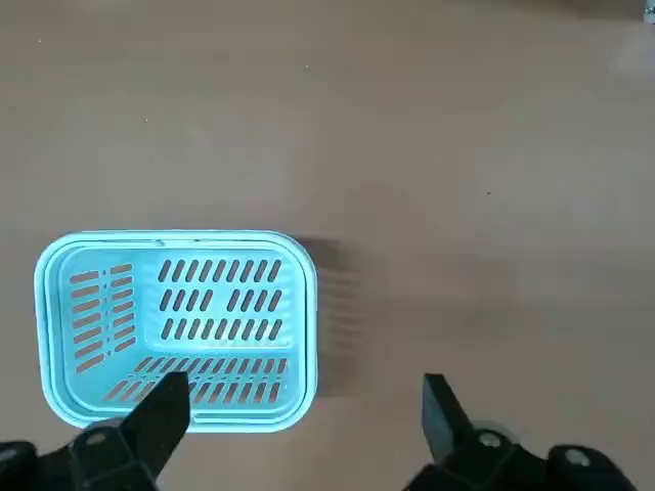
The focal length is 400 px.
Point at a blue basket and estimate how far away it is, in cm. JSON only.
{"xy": [215, 306], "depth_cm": 63.0}
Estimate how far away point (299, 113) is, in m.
0.602
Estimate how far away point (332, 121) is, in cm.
60.2
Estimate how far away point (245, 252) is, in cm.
62.0
